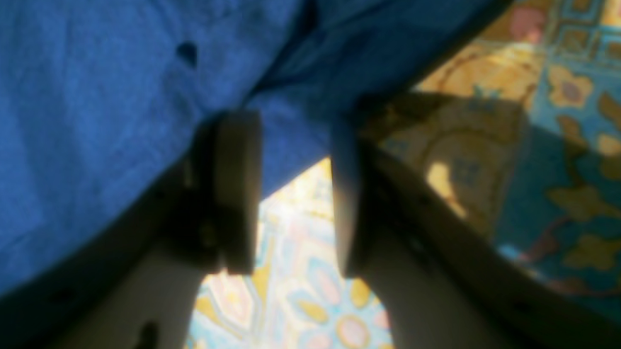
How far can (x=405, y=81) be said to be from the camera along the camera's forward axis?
14.5 cm

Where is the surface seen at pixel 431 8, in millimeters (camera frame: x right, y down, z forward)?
(44, -60, 141)

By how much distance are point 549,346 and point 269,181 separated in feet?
0.481

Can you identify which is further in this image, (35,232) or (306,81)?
(35,232)

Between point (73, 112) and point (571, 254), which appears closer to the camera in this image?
point (571, 254)

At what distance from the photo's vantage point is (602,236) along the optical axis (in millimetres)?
138

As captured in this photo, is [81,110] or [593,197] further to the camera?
[81,110]

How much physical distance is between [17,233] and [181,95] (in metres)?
0.233

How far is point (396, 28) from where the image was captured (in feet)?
0.455

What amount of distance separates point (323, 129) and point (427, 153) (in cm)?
4.3

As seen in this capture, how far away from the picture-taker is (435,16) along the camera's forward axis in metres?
0.141

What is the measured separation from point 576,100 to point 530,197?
0.119ft

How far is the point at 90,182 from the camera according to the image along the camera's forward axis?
10.13 inches

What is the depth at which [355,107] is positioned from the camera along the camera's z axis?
146 mm

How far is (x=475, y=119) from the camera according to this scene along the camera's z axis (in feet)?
0.489

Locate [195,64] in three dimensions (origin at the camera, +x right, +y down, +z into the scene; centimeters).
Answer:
(-5.5, -5.3, 18.0)

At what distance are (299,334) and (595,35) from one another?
0.174m

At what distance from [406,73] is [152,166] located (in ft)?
0.513

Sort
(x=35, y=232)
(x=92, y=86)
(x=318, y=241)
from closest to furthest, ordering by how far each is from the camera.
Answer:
1. (x=318, y=241)
2. (x=92, y=86)
3. (x=35, y=232)

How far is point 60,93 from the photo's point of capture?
0.257 meters

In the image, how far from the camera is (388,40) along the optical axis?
0.139 metres

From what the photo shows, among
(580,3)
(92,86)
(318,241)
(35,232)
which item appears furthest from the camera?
(35,232)

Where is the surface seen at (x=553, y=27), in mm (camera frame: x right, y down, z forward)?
(82, -50, 134)
